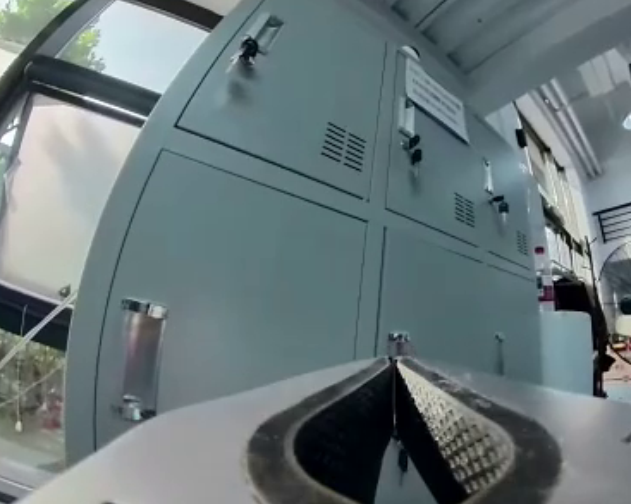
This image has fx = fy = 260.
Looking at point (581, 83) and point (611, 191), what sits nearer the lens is point (581, 83).
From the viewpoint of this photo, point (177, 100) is 0.27 meters away.
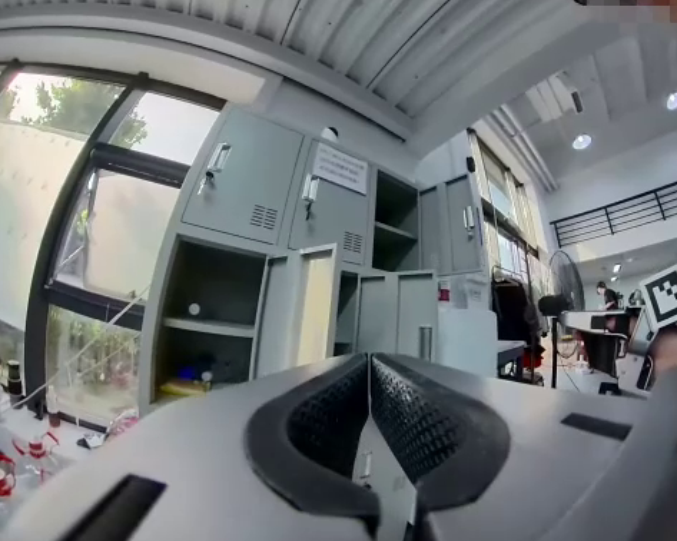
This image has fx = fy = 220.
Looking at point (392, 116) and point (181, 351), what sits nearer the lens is point (181, 351).
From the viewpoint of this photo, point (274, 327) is 0.52 meters away.
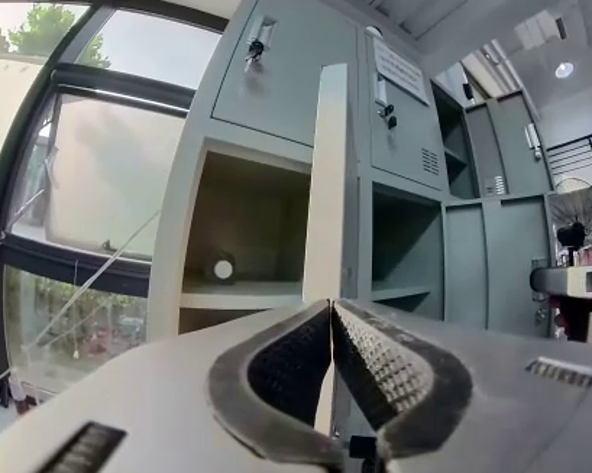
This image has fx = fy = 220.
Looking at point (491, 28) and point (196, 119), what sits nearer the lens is point (196, 119).
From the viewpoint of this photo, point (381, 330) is 0.08 meters away.
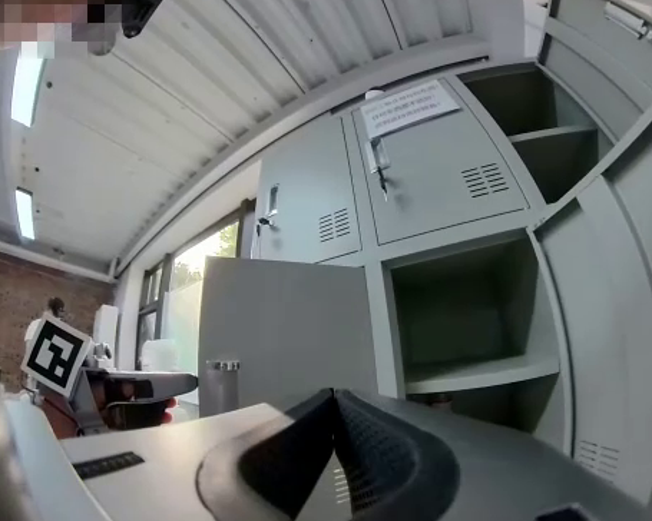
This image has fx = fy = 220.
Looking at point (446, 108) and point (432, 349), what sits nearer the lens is point (446, 108).
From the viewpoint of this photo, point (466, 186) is 0.33 meters away.
